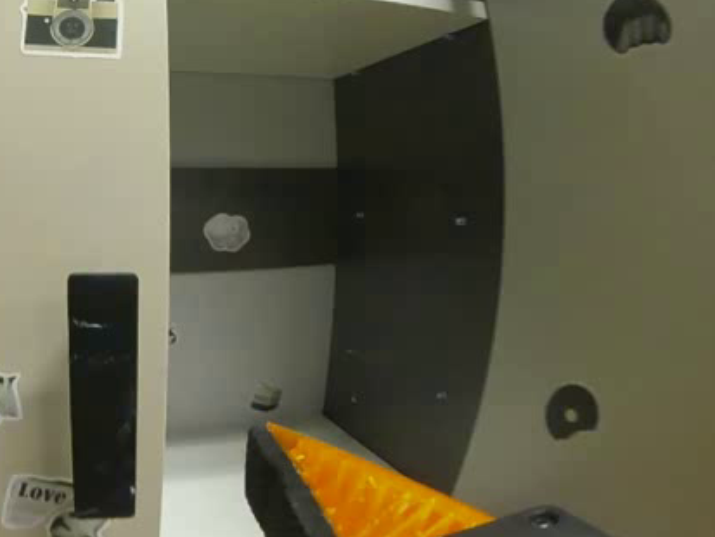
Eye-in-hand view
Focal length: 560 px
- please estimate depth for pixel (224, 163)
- 57.6 centimetres
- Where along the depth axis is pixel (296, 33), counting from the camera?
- 41.0 centimetres
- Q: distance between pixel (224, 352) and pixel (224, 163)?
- 23.8 centimetres
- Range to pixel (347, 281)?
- 62.9 centimetres
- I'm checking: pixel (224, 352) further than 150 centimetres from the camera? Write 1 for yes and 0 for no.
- 0
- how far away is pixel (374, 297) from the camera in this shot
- 57.4 centimetres
